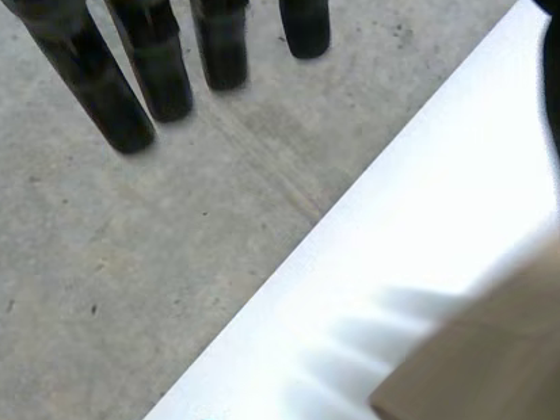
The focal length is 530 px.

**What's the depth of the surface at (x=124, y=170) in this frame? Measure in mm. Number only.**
500

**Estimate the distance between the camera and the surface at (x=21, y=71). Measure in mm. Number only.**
480

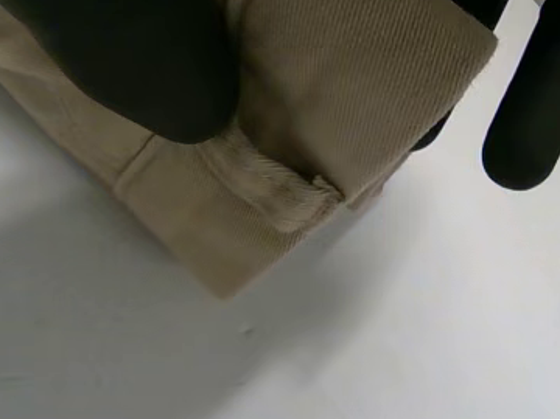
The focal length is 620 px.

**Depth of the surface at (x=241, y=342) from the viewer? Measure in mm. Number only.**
171

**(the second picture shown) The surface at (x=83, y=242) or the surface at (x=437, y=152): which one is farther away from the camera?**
surface at (x=437, y=152)

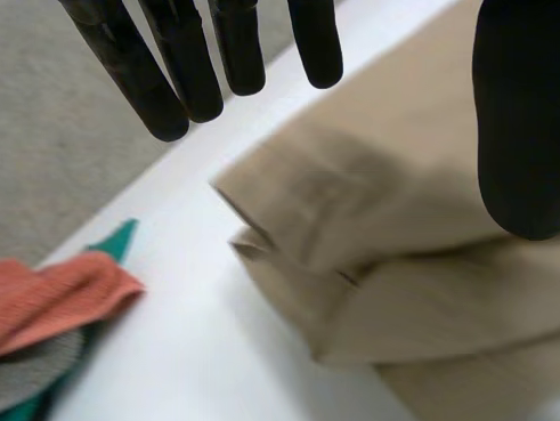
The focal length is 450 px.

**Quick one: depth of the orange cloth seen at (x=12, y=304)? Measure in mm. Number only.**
301

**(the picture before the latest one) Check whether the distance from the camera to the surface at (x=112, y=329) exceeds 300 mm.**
No

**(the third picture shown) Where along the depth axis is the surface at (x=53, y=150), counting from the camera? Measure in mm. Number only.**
618

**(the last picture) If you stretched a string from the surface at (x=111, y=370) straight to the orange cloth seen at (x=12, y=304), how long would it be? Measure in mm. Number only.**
76

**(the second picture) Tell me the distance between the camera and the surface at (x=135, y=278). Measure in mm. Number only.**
161

